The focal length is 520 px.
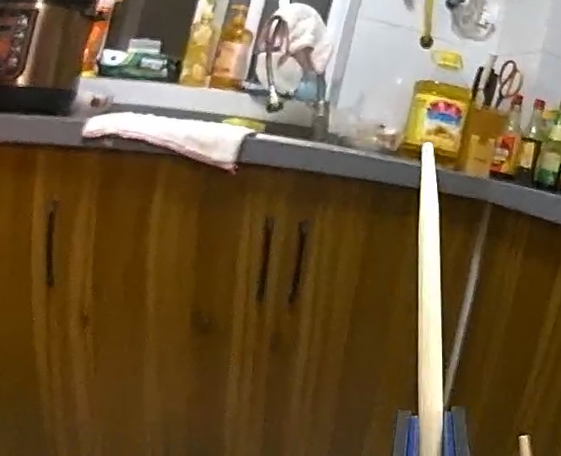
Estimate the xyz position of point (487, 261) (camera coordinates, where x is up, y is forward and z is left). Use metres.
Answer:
(-0.063, 0.985, -0.413)

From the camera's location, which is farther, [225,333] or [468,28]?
[468,28]

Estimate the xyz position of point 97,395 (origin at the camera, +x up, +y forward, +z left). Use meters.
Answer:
(-0.307, 0.953, 0.379)

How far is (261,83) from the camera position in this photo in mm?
1481

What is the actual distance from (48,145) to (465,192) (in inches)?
30.92

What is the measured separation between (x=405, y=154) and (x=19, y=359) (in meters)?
1.056

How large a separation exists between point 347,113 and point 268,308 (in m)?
0.635

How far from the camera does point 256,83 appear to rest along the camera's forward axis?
4.875 ft

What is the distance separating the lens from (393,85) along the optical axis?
1447mm

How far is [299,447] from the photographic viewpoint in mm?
1051

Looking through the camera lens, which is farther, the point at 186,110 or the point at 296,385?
the point at 186,110

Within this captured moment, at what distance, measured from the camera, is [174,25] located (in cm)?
148.5

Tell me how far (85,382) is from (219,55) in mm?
945

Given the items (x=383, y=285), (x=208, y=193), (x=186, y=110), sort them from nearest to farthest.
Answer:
(x=208, y=193) → (x=383, y=285) → (x=186, y=110)

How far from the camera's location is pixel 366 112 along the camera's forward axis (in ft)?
4.665

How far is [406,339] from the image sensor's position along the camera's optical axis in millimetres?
1037

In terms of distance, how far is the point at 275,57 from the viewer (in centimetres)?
121.0

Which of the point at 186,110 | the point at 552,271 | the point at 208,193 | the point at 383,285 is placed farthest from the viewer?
the point at 186,110

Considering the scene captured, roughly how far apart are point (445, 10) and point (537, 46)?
1.028 ft

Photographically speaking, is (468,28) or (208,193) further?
(468,28)

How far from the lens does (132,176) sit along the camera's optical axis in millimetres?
885

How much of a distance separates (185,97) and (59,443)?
920 millimetres

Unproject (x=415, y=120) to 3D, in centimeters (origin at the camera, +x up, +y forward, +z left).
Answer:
(29.7, 136.0, -35.3)
